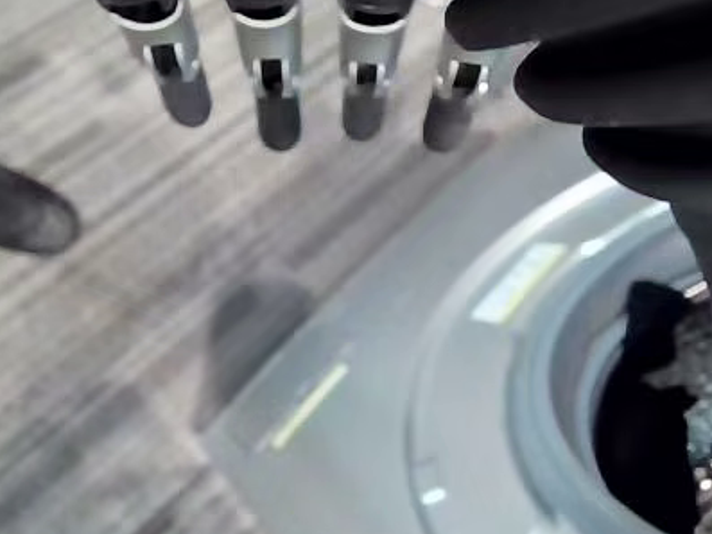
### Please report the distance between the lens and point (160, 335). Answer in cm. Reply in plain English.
The camera is separated from point (160, 335) by 54.7 centimeters.

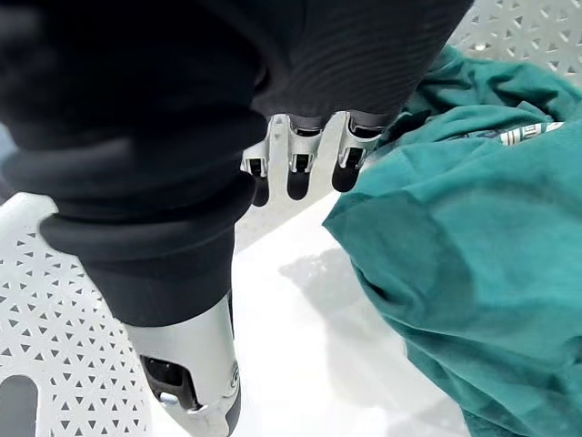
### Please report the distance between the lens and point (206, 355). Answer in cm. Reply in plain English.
The camera is separated from point (206, 355) by 7.4 centimeters.

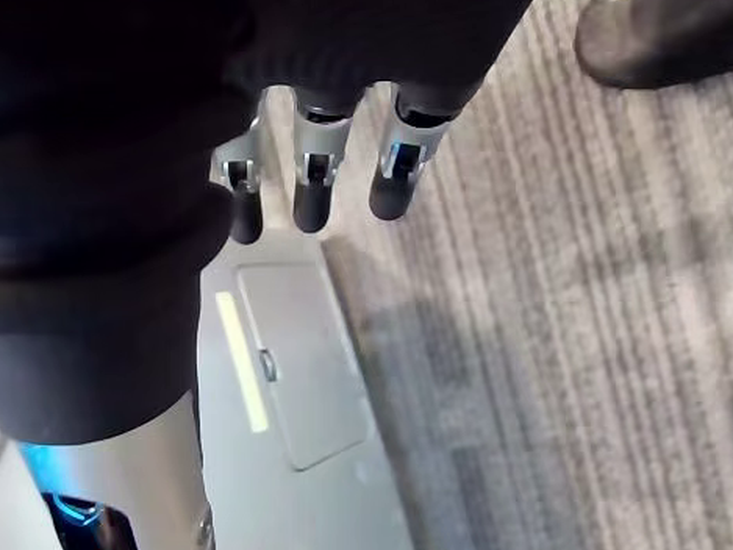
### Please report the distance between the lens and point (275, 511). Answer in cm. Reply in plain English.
The camera is separated from point (275, 511) by 29.4 centimeters.

